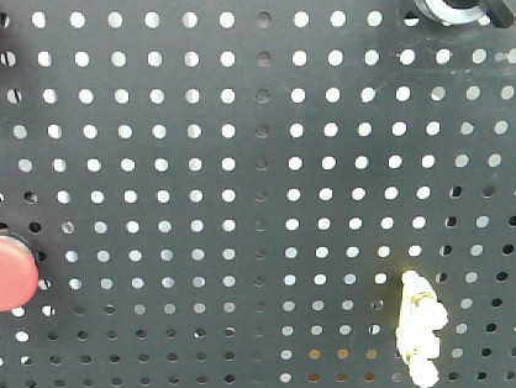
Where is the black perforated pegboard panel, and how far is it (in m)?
(119, 289), 0.315 m
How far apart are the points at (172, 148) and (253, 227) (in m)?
0.056
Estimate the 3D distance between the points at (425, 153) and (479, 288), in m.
0.085
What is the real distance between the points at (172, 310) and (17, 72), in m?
0.136
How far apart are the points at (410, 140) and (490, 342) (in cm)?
12.9
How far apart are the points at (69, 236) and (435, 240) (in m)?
0.183
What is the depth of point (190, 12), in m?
0.258
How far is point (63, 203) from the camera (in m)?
0.293
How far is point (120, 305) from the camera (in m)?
0.319
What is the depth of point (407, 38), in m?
0.265
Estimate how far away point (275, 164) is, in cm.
28.8
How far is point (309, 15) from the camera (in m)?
0.260
